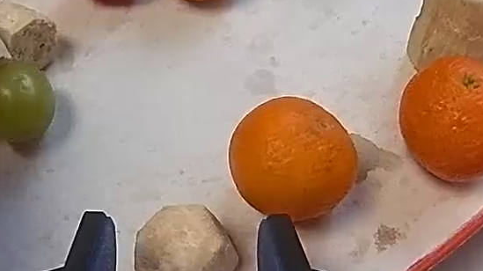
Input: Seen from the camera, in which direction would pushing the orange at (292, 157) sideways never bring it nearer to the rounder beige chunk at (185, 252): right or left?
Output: right
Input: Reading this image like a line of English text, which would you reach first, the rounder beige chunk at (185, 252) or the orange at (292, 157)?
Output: the rounder beige chunk
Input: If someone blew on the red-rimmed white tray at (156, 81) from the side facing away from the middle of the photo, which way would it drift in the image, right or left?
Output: right
